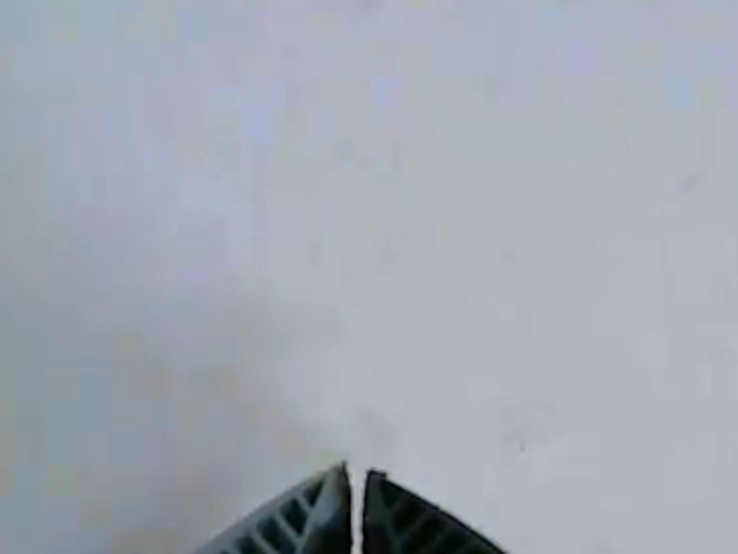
| the spot at (564, 380) camera range (millimetres) | 154 |
| distance from the spot at (653, 321) to the spot at (564, 380) (millimetres) | 19 |
| the spot at (128, 457) depth from viewpoint (millimetres) | 147 |
| 3D distance between the spot at (128, 457) and the spot at (457, 94) (millimetres) | 84 |
